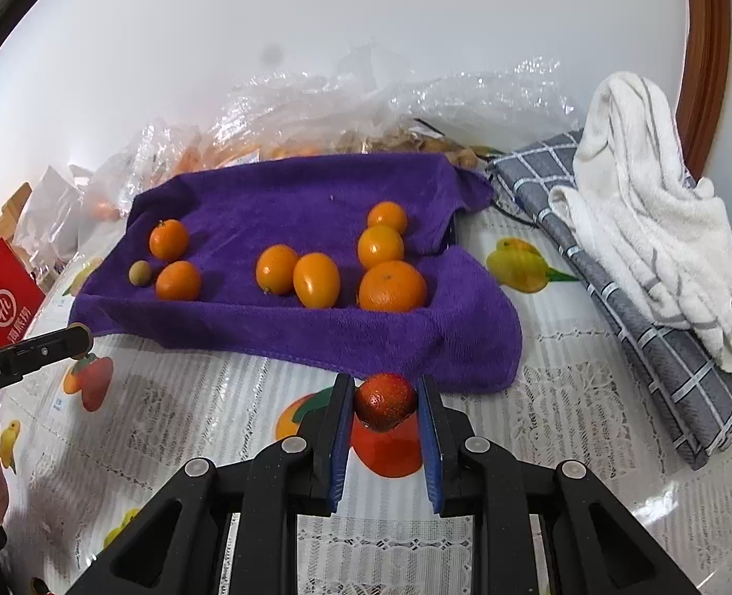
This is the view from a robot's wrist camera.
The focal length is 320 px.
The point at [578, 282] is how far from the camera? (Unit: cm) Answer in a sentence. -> It's roughly 20.8 centimetres from the lens.
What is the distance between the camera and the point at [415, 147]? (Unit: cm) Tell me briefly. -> 31.7 centimetres from the camera.
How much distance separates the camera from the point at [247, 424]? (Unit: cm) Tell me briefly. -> 16.7 centimetres.
